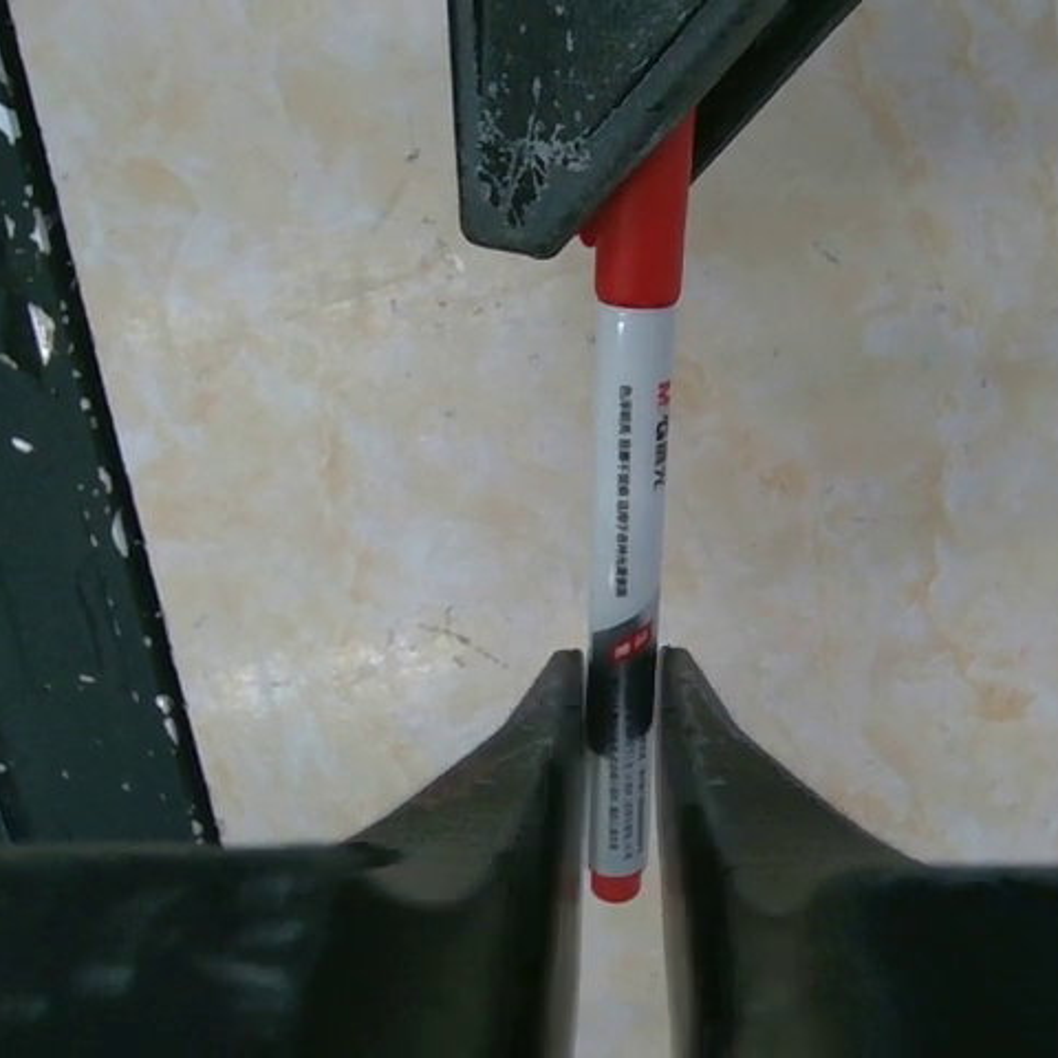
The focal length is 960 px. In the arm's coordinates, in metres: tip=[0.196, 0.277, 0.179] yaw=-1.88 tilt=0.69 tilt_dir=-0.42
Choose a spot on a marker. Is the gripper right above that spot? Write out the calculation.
Marker: at (633, 232)
Going straight down, the gripper lands at: (589, 504)
Error right in the picture: about -0.001 m
Error up in the picture: about 0.062 m
Picture right, in the arm's axes = (cos(yaw), sin(yaw)) = (cos(-1.88), sin(-1.88)) = (-0.304, -0.953)
Picture up, in the arm's axes = (-sin(yaw), cos(yaw)) = (0.953, -0.304)
Move = error right * picture right + error up * picture up = -0.001 * (-0.304, -0.953) + 0.062 * (0.953, -0.304) = (0.059, -0.018) m
Goal = tip + move = (0.196, 0.277) + (0.059, -0.018) = (0.255, 0.259) m
Distance to move = sqrt(0.059^2 + (-0.018)^2) = 0.062 m
Lined up (within 0.02 m)? 0.062 >= 0.02, so no
